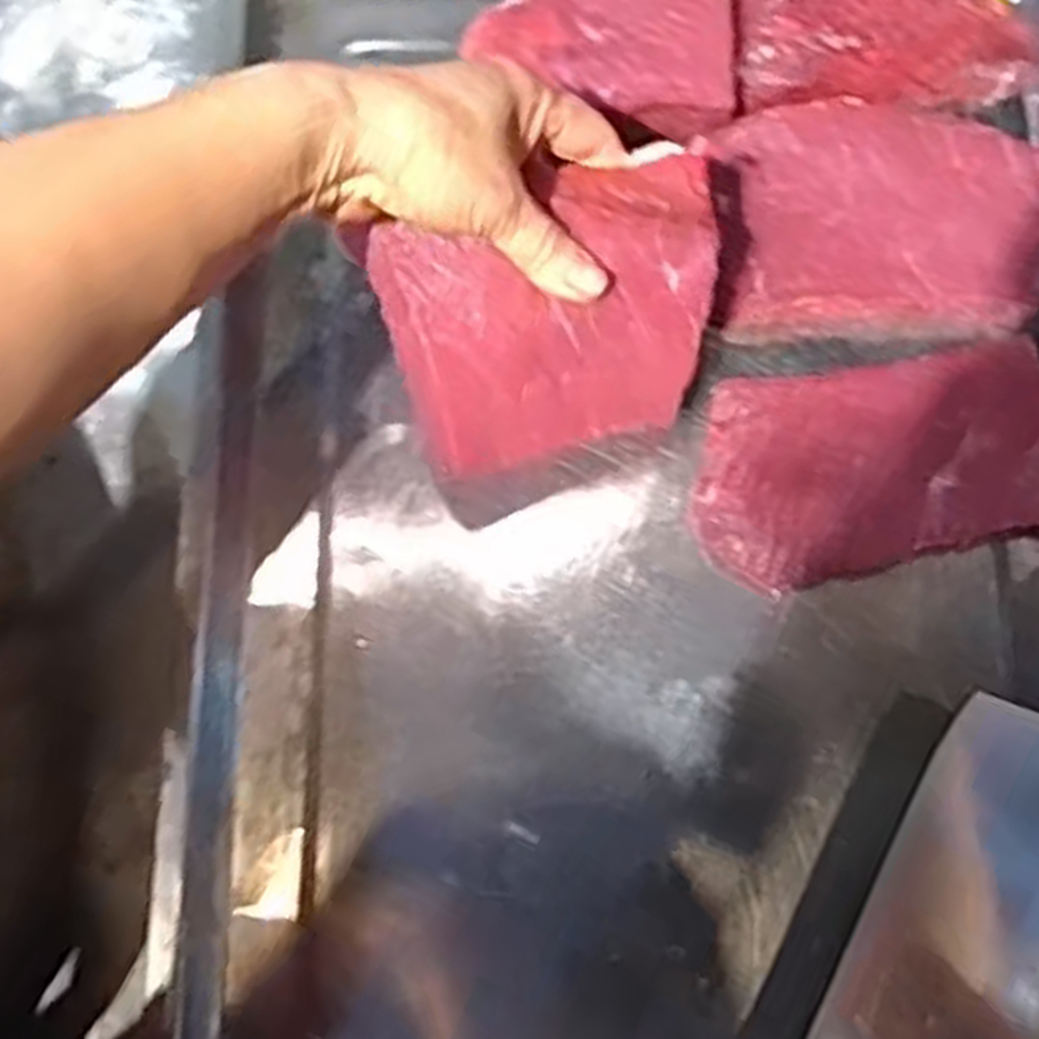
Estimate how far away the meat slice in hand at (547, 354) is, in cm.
45.3
